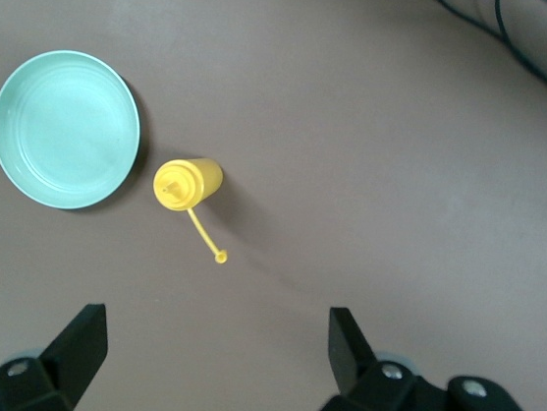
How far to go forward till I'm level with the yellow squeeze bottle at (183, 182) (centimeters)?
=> 18.2 centimeters.
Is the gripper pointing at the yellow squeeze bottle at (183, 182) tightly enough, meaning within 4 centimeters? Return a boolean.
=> False
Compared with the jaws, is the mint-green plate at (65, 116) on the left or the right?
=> Left.
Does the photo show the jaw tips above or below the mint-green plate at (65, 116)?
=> Below.
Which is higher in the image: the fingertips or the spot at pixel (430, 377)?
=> The fingertips.
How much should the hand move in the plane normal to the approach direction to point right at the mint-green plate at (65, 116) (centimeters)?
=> 22.3 centimeters left, 9.9 centimeters up.
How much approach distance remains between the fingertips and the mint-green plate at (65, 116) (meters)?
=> 0.348 meters.
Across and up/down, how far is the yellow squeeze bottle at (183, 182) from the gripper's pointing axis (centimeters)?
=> 4.4 centimeters left, 3.4 centimeters up.
